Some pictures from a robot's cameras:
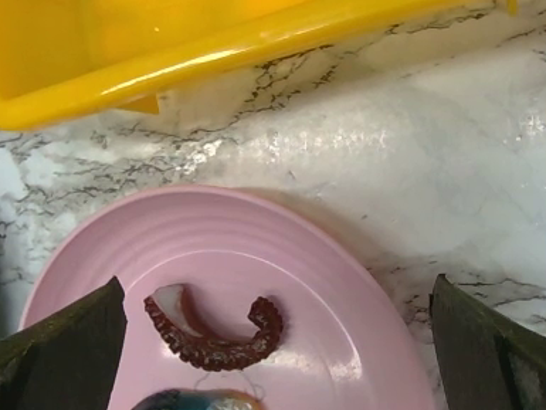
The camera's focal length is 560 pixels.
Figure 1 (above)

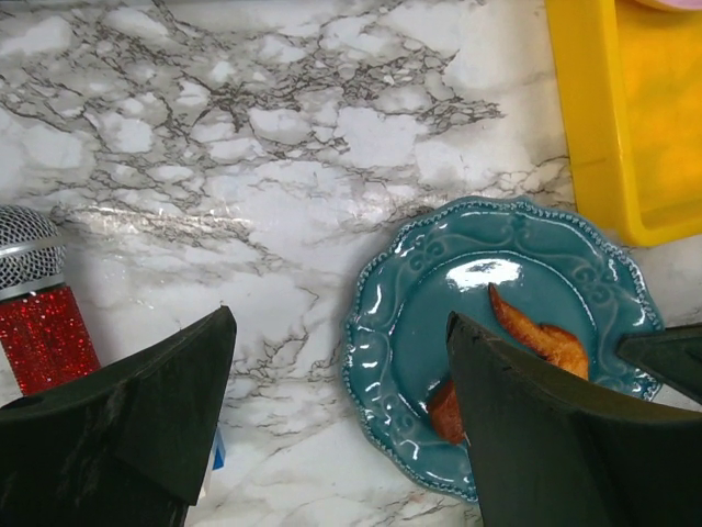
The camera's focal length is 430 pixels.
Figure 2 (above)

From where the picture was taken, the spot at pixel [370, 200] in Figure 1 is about 0.226 meters away.
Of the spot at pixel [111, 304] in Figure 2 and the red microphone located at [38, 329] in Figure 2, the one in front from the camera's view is the red microphone located at [38, 329] in Figure 2.
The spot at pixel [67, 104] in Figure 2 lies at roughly 0.256 meters from the camera.
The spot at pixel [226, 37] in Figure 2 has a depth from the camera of 0.274 meters.
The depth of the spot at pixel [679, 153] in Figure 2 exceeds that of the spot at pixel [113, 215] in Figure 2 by 0.091 meters.
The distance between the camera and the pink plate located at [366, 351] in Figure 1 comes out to 0.230 meters.
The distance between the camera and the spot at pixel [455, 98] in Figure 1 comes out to 0.212 meters.
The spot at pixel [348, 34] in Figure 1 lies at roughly 0.174 meters from the camera.
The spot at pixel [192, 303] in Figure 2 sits 0.279 meters from the camera.
